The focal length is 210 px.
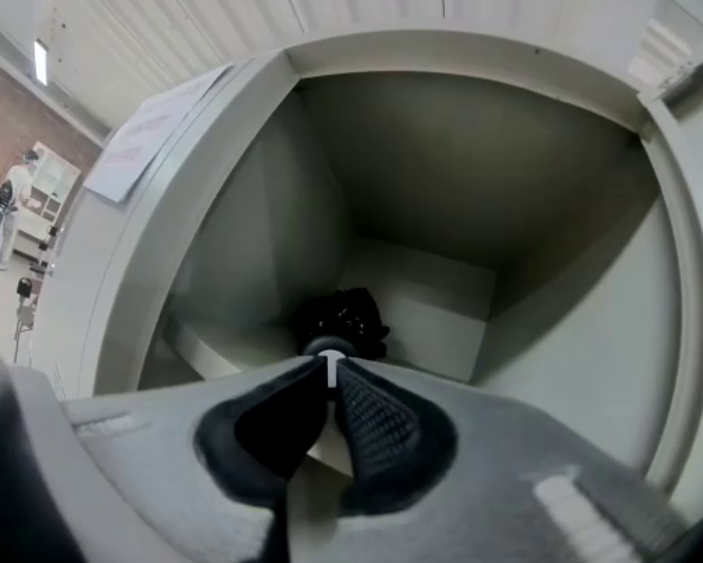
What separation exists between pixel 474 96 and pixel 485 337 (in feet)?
1.324

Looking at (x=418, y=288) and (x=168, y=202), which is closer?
(x=168, y=202)

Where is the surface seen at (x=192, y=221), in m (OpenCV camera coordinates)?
(-0.089, -0.032, 0.095)

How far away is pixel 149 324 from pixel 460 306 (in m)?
0.468

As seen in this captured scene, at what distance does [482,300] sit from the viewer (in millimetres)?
406

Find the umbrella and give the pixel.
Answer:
[345,320]

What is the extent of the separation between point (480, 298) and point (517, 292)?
104 millimetres

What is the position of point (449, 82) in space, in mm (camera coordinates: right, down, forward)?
(66, -120, 93)

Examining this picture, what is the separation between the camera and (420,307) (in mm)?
429

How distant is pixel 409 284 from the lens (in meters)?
0.442

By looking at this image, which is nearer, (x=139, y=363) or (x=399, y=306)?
(x=139, y=363)

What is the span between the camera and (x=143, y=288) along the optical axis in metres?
0.081

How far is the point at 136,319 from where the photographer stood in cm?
8.0

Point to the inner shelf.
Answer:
[225, 345]

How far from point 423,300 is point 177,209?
427 mm

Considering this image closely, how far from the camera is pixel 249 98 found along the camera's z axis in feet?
0.318

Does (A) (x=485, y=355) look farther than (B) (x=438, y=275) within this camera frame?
No

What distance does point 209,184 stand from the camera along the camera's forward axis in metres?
0.097

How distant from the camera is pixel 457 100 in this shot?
103mm
